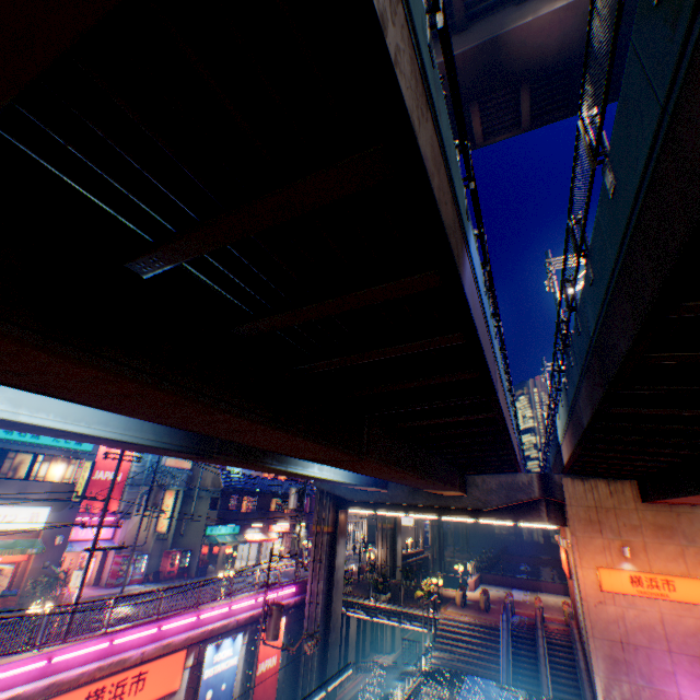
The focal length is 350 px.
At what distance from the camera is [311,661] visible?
23.1m

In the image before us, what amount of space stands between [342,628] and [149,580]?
16.3 m

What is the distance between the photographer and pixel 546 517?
22234 mm

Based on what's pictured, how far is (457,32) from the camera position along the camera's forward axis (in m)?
14.0

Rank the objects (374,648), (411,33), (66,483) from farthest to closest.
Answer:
(374,648), (66,483), (411,33)

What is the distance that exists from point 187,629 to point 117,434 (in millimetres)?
15395

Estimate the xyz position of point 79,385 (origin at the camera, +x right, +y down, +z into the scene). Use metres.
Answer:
(-3.32, 0.44, 4.29)

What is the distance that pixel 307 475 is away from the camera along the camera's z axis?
652 inches

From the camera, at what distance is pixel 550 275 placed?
18.2 meters

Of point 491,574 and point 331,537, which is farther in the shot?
point 491,574

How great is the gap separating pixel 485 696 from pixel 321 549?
48.8ft

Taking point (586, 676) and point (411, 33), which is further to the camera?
point (586, 676)

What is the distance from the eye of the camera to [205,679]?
1745 cm

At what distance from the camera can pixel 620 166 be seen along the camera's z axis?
486 cm

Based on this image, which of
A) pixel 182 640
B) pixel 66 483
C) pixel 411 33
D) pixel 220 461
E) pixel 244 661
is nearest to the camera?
pixel 411 33

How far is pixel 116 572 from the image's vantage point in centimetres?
2602

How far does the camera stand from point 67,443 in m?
23.1

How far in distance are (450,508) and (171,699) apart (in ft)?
59.1

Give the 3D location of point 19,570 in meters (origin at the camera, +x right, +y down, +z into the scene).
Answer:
(-19.47, 12.97, 20.59)

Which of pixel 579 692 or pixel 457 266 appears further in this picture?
pixel 579 692

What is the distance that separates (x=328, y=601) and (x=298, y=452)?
22467 mm

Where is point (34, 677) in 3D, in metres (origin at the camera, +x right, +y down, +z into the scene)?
(-11.28, 11.71, 12.51)

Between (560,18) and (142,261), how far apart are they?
16934 mm
